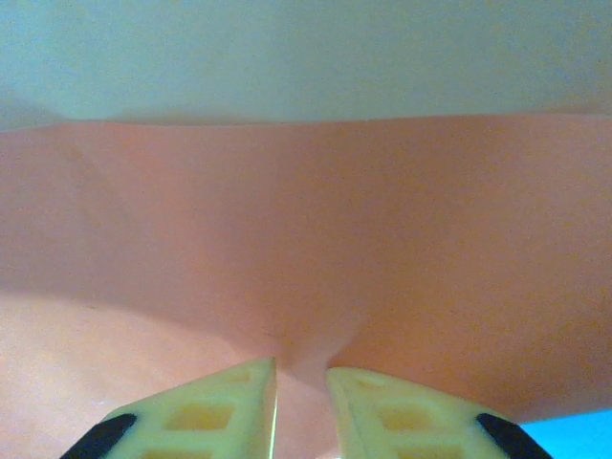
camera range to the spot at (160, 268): 92 mm
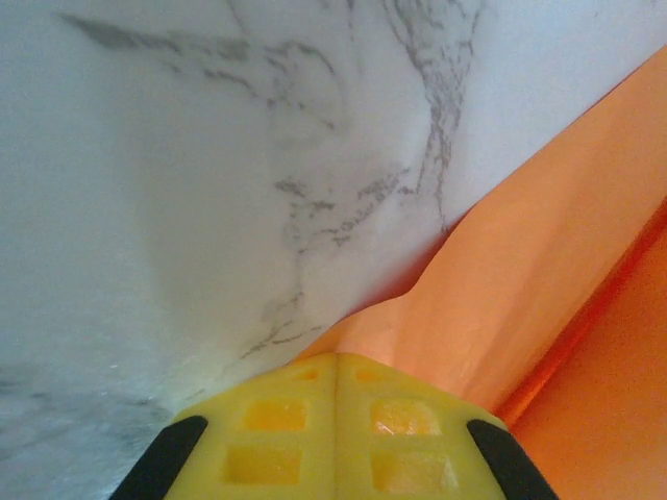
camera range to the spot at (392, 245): 82 mm
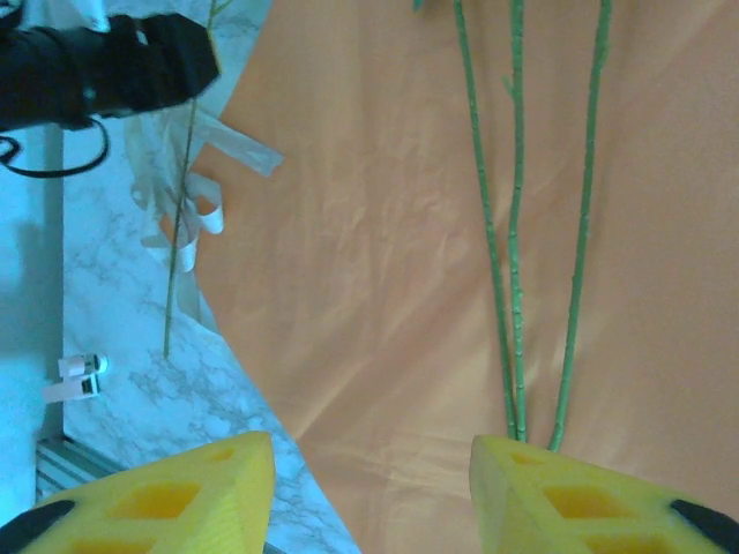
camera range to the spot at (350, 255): 361 mm
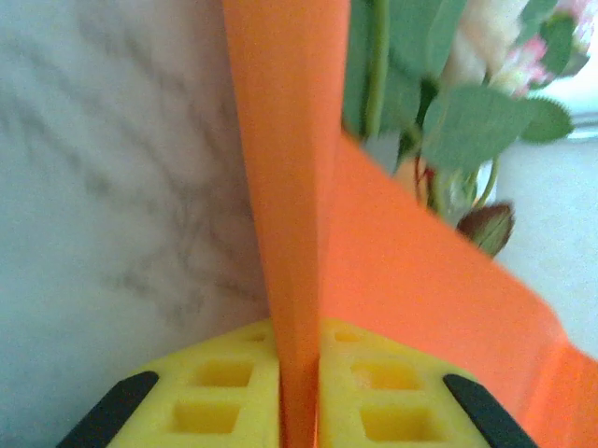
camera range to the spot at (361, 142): 115 mm
